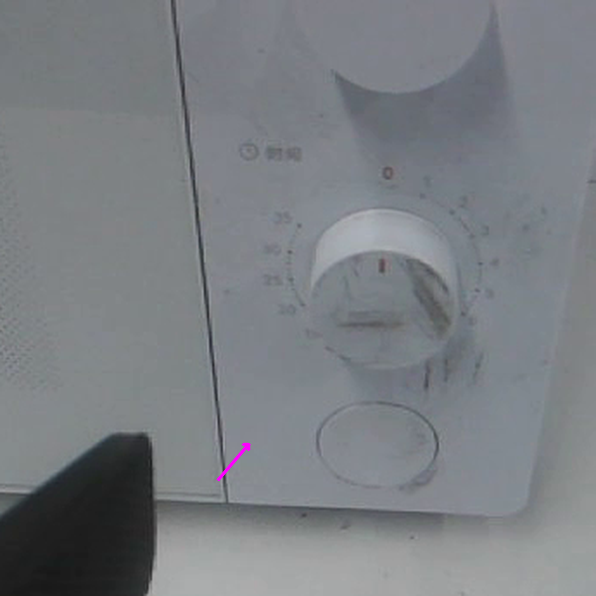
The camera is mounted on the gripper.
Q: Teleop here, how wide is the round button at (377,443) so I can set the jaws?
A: approx. 1.4 in
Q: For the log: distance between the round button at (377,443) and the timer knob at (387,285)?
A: approx. 2.8 in
